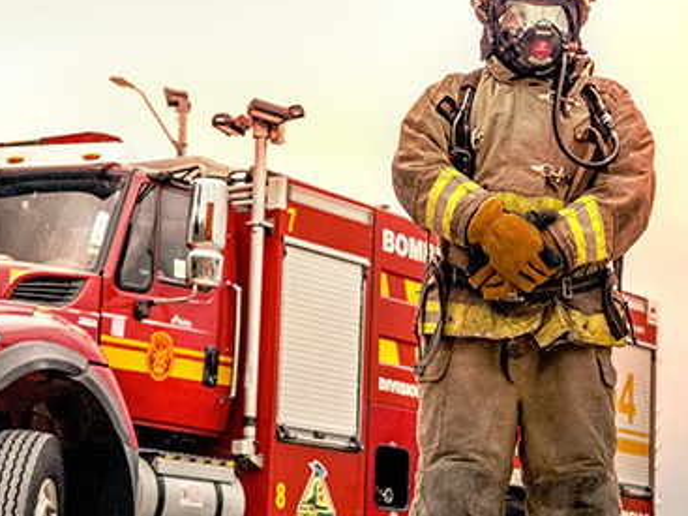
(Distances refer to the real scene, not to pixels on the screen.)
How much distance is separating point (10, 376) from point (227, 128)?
104 inches

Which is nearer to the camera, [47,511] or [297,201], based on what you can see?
[47,511]

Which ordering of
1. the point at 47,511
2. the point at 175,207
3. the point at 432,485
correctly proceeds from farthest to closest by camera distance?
1. the point at 175,207
2. the point at 47,511
3. the point at 432,485

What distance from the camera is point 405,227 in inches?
465

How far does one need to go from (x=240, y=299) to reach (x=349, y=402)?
1.19 metres

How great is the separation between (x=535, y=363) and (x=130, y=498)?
3.19 meters

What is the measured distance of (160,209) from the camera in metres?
9.60

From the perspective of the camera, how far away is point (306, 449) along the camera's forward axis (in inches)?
414

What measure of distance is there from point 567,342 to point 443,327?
1.35 ft

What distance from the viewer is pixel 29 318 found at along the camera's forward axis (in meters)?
8.51

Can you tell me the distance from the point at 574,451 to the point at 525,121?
115 centimetres

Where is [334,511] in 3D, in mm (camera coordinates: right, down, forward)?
(-55, 1488, 10721)

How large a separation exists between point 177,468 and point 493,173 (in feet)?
12.5

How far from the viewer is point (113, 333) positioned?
9.20m

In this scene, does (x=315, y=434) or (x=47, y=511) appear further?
(x=315, y=434)

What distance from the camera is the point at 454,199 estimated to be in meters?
5.97

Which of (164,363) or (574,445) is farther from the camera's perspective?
(164,363)

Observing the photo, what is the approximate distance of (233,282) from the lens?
10.2 metres

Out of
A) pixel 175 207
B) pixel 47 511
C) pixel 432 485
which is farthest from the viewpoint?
pixel 175 207

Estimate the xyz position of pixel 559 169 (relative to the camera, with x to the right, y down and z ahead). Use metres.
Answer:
(0.74, -0.30, 6.26)

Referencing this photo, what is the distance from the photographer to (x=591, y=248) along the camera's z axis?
598 centimetres

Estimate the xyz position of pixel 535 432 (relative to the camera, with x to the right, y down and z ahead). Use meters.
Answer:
(0.63, 0.58, 6.04)

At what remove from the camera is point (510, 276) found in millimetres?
5820
